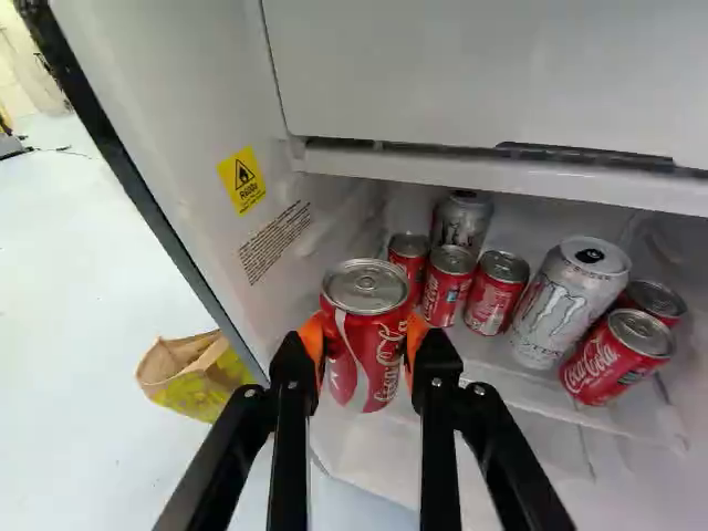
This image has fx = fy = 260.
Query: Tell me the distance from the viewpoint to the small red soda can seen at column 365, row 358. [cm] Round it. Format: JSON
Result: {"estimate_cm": 16}
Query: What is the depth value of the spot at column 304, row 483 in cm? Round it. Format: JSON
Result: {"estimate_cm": 9}
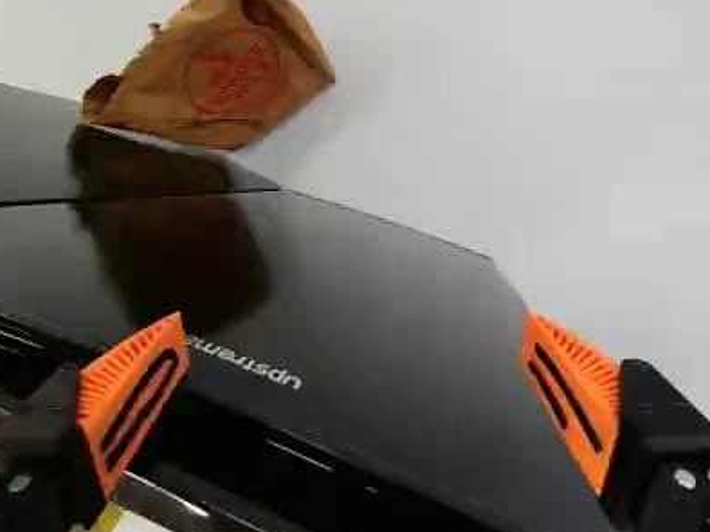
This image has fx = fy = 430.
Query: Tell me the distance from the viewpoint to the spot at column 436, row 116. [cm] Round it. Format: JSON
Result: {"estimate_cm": 88}
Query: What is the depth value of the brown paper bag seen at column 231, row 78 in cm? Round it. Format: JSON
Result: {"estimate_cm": 76}
